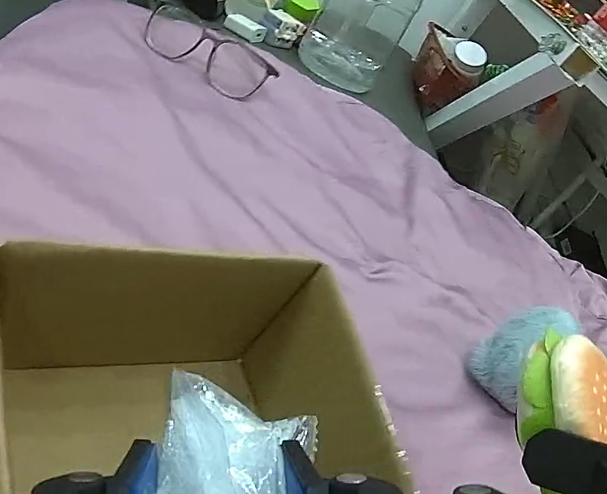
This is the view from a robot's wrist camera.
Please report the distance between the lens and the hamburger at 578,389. 162 millimeters.
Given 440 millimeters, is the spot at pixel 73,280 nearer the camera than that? Yes.
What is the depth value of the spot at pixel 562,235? 1211 millimeters.
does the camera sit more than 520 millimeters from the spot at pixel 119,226 No.
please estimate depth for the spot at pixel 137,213 365 millimeters.
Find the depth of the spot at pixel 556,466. 140 millimeters.
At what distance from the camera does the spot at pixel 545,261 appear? 644 millimeters.
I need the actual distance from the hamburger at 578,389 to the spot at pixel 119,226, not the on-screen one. 284 millimeters.
